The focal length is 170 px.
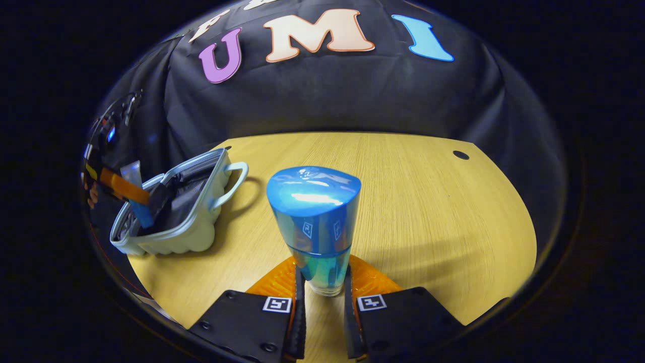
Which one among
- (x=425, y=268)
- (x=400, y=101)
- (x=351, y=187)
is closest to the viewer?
(x=351, y=187)

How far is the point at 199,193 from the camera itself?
316 mm

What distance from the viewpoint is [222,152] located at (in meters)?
0.35

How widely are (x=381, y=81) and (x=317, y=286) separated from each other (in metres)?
0.60

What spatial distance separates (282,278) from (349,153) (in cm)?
39.4

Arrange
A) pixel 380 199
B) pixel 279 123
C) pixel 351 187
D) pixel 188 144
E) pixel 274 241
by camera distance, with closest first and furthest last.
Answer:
pixel 351 187 < pixel 274 241 < pixel 380 199 < pixel 279 123 < pixel 188 144

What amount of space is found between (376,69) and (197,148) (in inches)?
42.35

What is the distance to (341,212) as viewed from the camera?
5.8 cm

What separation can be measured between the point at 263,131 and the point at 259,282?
2.288 ft

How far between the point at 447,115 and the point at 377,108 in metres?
0.28

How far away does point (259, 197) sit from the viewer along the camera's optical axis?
12.73 inches

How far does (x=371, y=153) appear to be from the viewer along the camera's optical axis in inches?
16.58

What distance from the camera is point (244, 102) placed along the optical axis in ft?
1.78

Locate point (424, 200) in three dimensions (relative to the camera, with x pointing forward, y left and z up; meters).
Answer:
(0.256, -0.185, -0.030)

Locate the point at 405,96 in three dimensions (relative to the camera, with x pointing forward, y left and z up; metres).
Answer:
(0.419, -0.282, 0.347)

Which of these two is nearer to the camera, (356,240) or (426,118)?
(356,240)

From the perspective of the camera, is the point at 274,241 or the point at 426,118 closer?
the point at 274,241

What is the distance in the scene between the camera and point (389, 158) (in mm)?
392

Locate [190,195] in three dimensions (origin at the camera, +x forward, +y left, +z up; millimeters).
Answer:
(315, 341, -27)

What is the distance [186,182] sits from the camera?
1.206 feet

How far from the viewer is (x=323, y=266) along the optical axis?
3.10 inches

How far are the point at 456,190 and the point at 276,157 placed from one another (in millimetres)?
481
